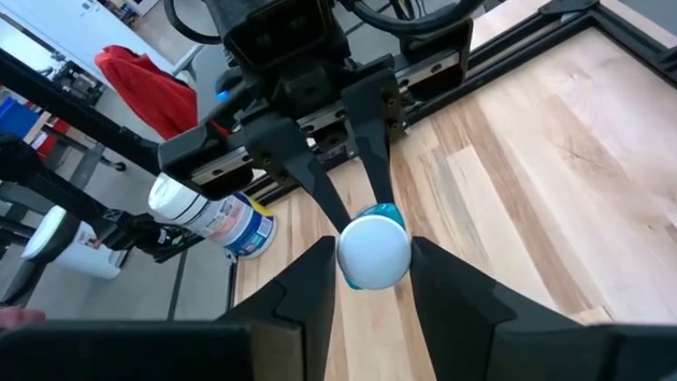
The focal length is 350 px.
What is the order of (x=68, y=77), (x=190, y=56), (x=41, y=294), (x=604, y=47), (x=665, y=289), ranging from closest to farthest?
(x=665, y=289) → (x=604, y=47) → (x=190, y=56) → (x=41, y=294) → (x=68, y=77)

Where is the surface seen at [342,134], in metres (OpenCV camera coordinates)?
(0.002, -0.036, 0.227)

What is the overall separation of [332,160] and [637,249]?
470mm

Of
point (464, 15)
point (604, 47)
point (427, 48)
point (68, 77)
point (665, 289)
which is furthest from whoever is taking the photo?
point (68, 77)

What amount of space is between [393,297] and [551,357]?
449mm

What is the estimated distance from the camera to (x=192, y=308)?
2.173 metres

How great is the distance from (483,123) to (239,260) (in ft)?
1.699

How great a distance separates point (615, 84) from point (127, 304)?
3.127 m

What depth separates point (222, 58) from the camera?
119.3 centimetres

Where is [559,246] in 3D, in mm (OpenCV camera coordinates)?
(249, 63, 390)

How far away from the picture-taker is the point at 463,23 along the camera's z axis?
0.575ft

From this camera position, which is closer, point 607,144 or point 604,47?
point 607,144

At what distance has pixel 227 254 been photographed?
70.8cm

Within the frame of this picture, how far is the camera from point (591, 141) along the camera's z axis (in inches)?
16.86

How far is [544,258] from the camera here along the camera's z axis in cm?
39.2

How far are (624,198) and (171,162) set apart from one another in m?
0.446

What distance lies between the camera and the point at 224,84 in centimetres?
102.7

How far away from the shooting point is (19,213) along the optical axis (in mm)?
3265

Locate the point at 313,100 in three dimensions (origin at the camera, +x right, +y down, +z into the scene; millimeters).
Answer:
(-14, -50, 193)

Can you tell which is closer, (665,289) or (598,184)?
(665,289)

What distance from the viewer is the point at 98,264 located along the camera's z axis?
2837mm

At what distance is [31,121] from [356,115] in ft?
13.345
